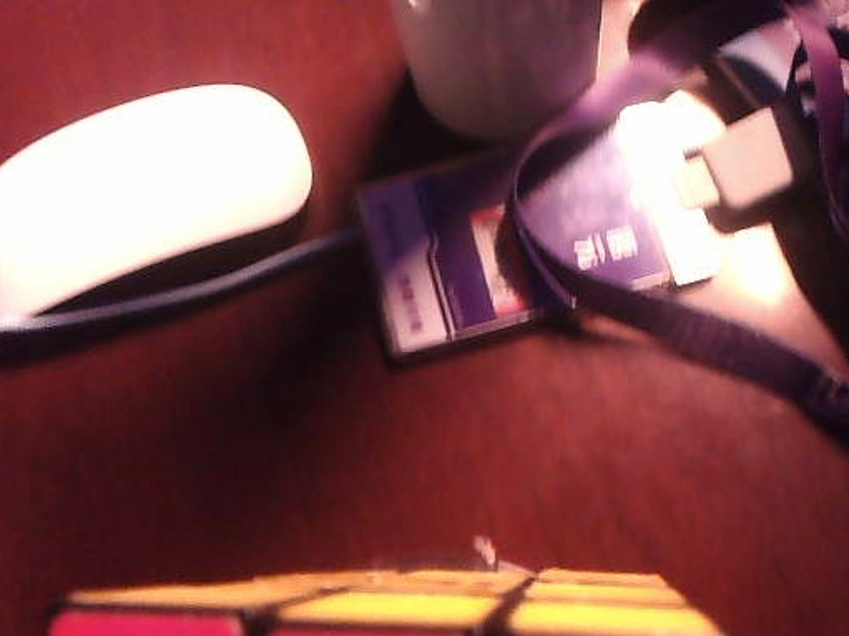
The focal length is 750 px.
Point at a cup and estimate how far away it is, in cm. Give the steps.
Position in the image: (495, 65)
Edges: (411, 69), (595, 69)
Span in pixels = 595 - 411 = 184 px
Real span: about 5.8 cm
Depth = focal length * real span / span in pixels = 750 * 5.8 / 184 = 23.6 cm
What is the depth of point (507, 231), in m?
0.240
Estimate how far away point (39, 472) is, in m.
0.231
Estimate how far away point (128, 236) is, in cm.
23.7
